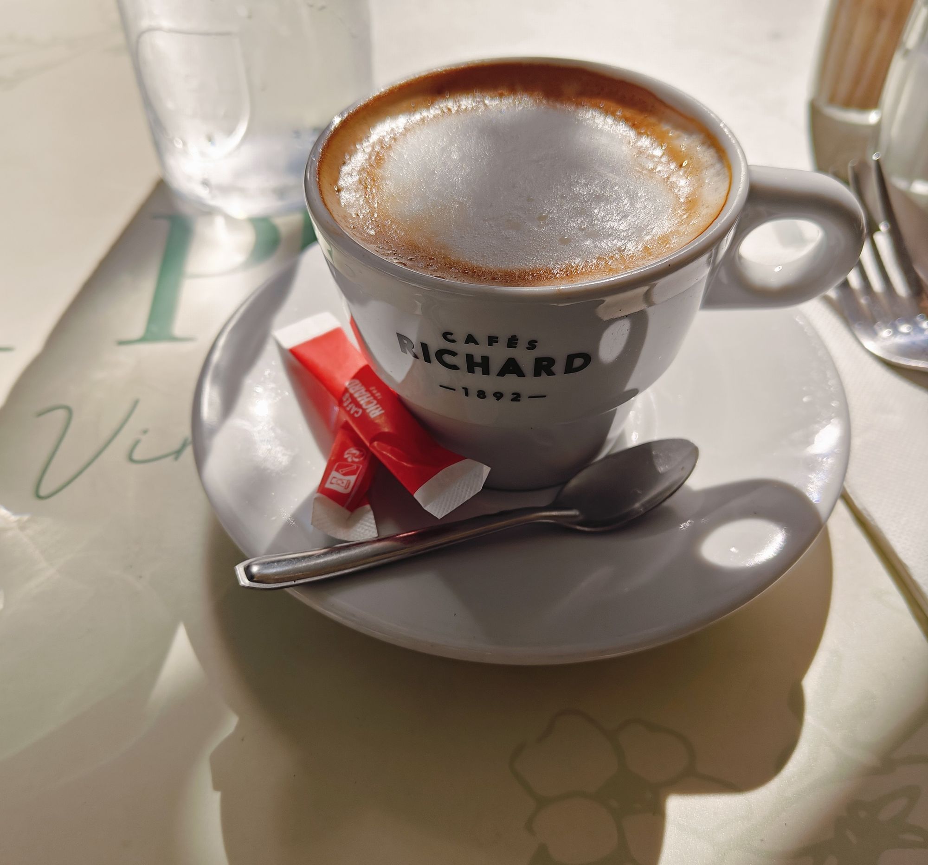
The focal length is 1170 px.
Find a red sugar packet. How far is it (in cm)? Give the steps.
Pixel: (381, 417)
Endpoints: (294, 324), (463, 502)
Size in pixels = √((463 - 294)² + (502 - 324)²) = 245 px
Physical size ≈ 5.7 cm
Depth = focal length × physical size / size in pixels = 1170 × 5.7 / 245 = 27.2 cm
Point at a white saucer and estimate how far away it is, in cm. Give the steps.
Pixel: (545, 571)
Endpoints: (207, 487), (833, 501)
Size in pixels = √((833 - 207)² + (501 - 487)²) = 626 px
Physical size ≈ 13.6 cm
Depth = focal length × physical size / size in pixels = 1170 × 13.6 / 626 = 25.4 cm
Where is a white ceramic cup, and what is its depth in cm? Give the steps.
Pixel: (574, 331)
Endpoints: (384, 378), (862, 220)
Size in pixels = √((862 - 384)² + (378 - 220)²) = 503 px
Physical size ≈ 10.4 cm
Depth = focal length × physical size / size in pixels = 1170 × 10.4 / 503 = 24.2 cm
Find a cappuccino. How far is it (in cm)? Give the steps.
Pixel: (521, 176)
Endpoints: (318, 170), (727, 178)
Size in pixels = √((727 - 318)² + (178 - 170)²) = 409 px
Physical size ≈ 9.0 cm
Depth = focal length × physical size / size in pixels = 1170 × 9.0 / 409 = 25.7 cm
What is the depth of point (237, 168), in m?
0.360
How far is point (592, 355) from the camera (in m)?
0.235
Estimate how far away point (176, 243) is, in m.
0.363
